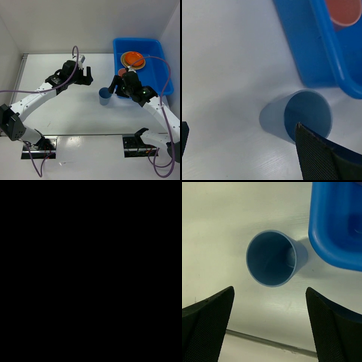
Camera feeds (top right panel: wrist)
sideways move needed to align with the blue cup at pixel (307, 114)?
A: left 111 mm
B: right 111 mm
B: right 111 mm
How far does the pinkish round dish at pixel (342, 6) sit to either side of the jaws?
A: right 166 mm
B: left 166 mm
A: right 166 mm
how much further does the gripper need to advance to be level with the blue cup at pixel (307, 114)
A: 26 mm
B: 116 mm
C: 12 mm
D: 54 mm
B: 116 mm
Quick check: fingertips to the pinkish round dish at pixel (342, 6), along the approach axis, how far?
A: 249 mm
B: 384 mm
A: 249 mm
